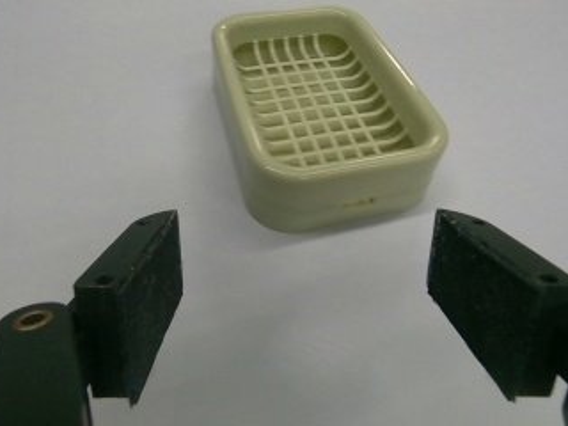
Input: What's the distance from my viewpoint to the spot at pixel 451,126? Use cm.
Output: 21.3 cm
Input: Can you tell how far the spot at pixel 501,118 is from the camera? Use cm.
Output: 22.0 cm
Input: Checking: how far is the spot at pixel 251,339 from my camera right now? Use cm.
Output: 13.9 cm
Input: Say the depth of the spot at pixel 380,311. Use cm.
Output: 14.8 cm
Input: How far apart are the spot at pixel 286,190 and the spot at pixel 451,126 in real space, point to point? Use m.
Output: 0.117 m
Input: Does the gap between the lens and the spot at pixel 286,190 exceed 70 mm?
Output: yes
